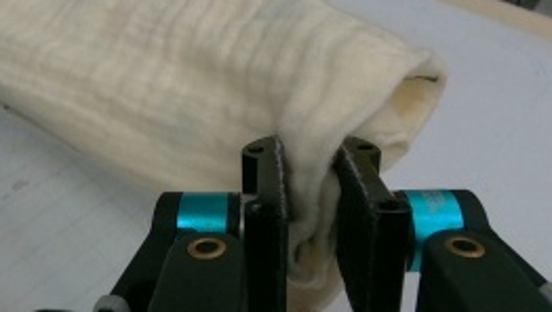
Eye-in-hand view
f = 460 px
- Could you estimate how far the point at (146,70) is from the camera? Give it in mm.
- 130 millimetres
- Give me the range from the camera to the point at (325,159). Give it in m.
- 0.101 metres
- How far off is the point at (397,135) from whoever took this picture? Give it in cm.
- 12.1 centimetres
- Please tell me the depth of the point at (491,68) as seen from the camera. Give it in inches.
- 12.9 inches
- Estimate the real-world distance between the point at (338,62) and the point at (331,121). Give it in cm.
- 2.0 centimetres
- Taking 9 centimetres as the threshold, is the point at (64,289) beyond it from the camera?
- yes
